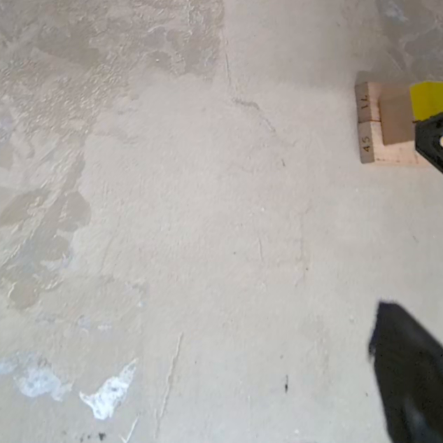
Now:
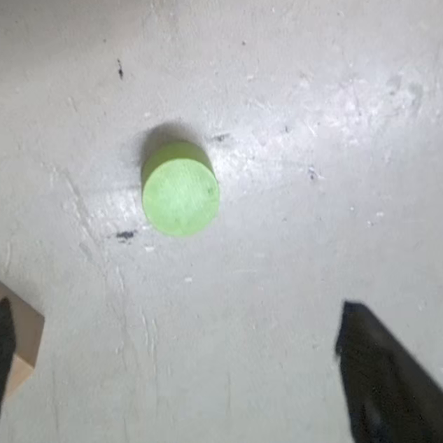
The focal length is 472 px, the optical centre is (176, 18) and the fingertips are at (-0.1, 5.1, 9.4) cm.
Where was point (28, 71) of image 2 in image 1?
[228, 362]
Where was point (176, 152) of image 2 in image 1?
out of view
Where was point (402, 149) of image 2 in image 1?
out of view
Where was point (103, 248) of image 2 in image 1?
out of view
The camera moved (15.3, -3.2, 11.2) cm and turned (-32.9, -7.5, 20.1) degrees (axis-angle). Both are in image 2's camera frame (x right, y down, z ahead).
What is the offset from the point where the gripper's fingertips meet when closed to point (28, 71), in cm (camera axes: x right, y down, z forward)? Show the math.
Match in image 1: (228, 362)
Lens distortion: small
Without the rotation = (228, 362) rotated by (32.9, 7.5, -20.1) degrees = (332, 12)
Disparity in x = 332 - 28 = 304 px
Pixels from centre = 332 - 176 = 156 px
Depth = (focal length * move right - pixels from centre * move ahead) / disparity = (472 * 15.3 - 156 * 11.2) / 304 = (7221.6 - 1747.2) / 304 = 5474.4 / 304 = 18.0 cm
Right of the camera = (x - centre x) * depth / focal length = (28 - 176) * 18.0 / 472 = -5.6 cm
Down from the camera = (y - centre y) * depth / focal length = (71 - 18) * 18.0 / 472 = 2.0 cm
From the fingertips = (right, down, depth) - fingertips = (-5.6, 2.0, 18.0) - (-0.1, 5.1, 9.4) = (-5.5, -3.1, 8.6) cm
Is that point where the fingertips would close? no
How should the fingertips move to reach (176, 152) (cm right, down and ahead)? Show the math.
Match in image 1: out of view, so can't triangulate
Depth by eye ~ 18.4 cm
Right of the camera ~ 0.0 cm
Down from the camera ~ 4.9 cm
From the fingertips = (right, down, depth) - fingertips = (0.0, 4.9, 18.4) - (-0.1, 5.1, 9.4) = (0.1, -0.2, 9.0) cm
Is that point where the fingertips would close? no
